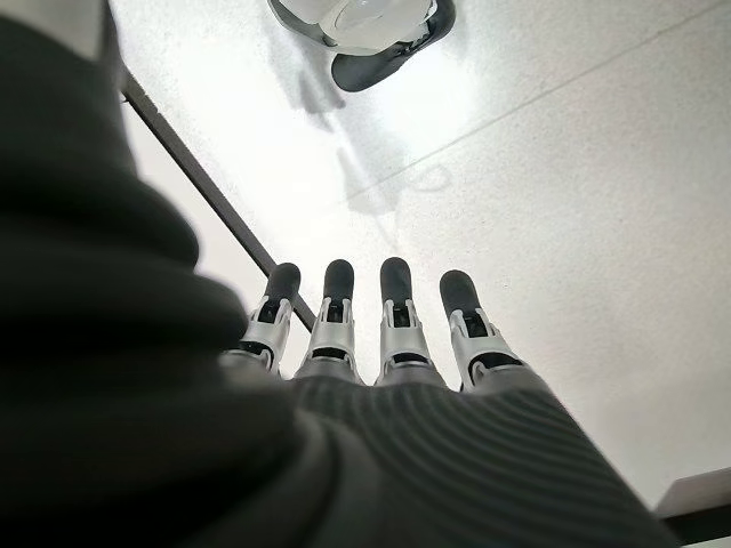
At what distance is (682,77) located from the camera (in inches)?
17.81

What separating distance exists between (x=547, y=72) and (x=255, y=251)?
1.715ft

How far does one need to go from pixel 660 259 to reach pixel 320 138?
2.032 ft

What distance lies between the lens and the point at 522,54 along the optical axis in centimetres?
46.6

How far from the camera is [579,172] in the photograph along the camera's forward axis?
53.1 centimetres

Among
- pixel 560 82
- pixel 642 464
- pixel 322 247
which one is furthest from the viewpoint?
pixel 642 464

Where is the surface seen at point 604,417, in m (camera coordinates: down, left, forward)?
(0.327, -0.626, 0.787)

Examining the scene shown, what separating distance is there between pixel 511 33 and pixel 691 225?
43.4 cm

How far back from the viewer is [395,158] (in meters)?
0.553

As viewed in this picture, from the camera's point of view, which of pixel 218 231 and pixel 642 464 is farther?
pixel 642 464

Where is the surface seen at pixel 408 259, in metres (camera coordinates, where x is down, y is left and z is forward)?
(-0.033, -0.137, 0.642)

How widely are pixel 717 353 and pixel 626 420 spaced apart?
0.237m

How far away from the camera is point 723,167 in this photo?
0.498 meters

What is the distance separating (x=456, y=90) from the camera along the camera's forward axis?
497 mm

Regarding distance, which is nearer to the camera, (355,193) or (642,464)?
(355,193)

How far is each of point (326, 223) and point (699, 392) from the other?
0.881 metres

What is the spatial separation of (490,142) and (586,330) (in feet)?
1.423

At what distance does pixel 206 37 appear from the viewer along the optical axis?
1.615 ft

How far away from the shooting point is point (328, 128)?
54.1 centimetres

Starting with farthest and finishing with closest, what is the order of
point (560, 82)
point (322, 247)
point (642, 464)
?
1. point (642, 464)
2. point (322, 247)
3. point (560, 82)

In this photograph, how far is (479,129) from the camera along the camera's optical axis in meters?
0.519

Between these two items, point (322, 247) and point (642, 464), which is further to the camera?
point (642, 464)

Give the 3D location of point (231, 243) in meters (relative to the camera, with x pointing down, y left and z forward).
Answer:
(-0.054, 0.170, 0.552)
